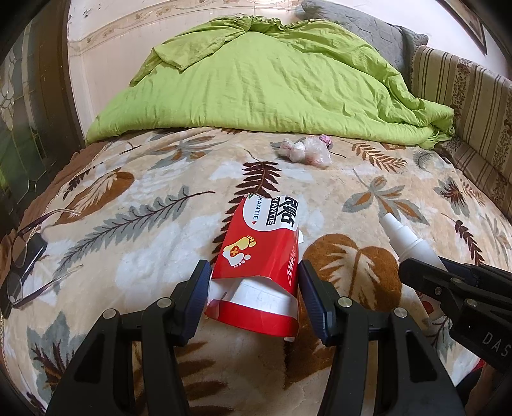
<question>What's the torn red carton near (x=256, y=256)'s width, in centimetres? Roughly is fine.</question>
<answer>5 centimetres.</answer>
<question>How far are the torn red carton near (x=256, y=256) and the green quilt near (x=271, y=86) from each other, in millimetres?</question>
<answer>487 millimetres.</answer>
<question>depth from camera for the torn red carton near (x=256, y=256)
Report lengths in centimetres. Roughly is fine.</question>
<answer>10 centimetres.</answer>
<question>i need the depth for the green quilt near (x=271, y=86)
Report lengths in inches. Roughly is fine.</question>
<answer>17 inches.</answer>
